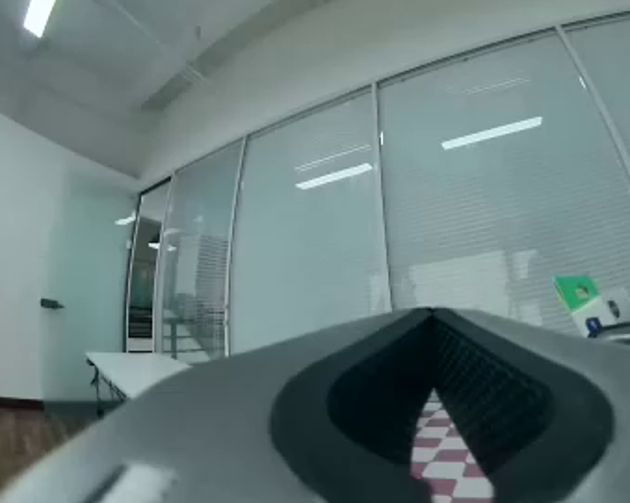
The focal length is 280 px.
farther from viewpoint pixel (534, 299) vs pixel (354, 147)	pixel (354, 147)
pixel (376, 221) depth (from camera) (meters)	1.22
pixel (268, 45) depth value (meters)	2.03
straight-line distance pixel (326, 253) to pixel (268, 45) (meters)	1.87
nearer to lens (pixel (625, 251) / pixel (326, 253))	pixel (625, 251)
